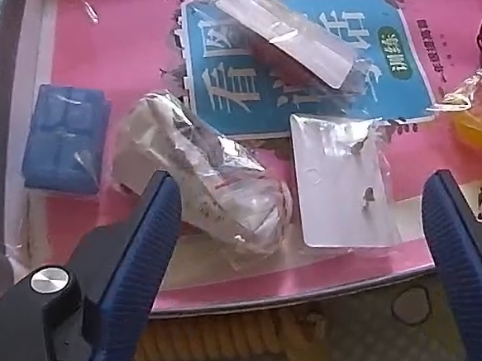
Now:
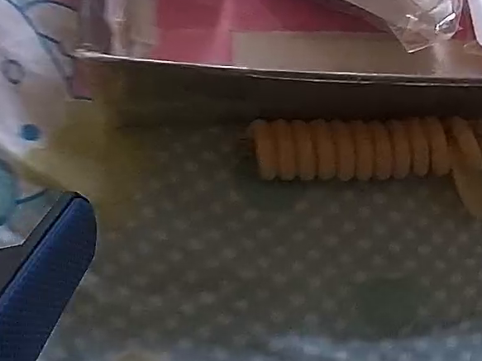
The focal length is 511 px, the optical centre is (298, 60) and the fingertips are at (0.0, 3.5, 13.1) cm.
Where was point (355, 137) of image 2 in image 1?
[202, 335]
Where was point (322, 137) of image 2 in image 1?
[176, 337]
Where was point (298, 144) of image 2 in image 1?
[158, 343]
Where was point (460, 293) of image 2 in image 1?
out of view
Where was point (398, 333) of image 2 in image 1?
out of view
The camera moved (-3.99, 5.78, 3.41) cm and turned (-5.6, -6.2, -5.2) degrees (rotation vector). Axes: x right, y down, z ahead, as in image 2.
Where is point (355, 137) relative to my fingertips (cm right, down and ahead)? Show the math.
In image 1: (202, 335)
Lens distortion: too large to triangulate
Depth by eye ≈ 13.8 cm
Right of the camera = (x - centre x) · depth / focal length = (355 - 298) · 13.8 / 511 = 1.5 cm
Down from the camera = (y - centre y) · depth / focal length = (137 - 60) · 13.8 / 511 = 2.1 cm
Offset = (right, down, depth) - fingertips = (1.5, 2.1, 13.8) - (0.0, 3.5, 13.1) = (1.5, -1.4, 0.7) cm
Would closing now pinch that exact spot? maybe
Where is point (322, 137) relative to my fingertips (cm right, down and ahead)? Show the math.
In image 1: (176, 337)
Lens distortion: too large to triangulate
Depth by eye ≈ 13.7 cm
Right of the camera = (x - centre x) · depth / focal length = (322 - 298) · 13.7 / 511 = 0.6 cm
Down from the camera = (y - centre y) · depth / focal length = (137 - 60) · 13.7 / 511 = 2.1 cm
Offset = (right, down, depth) - fingertips = (0.6, 2.1, 13.7) - (0.0, 3.5, 13.1) = (0.6, -1.4, 0.6) cm
Would closing now pinch that exact spot? maybe
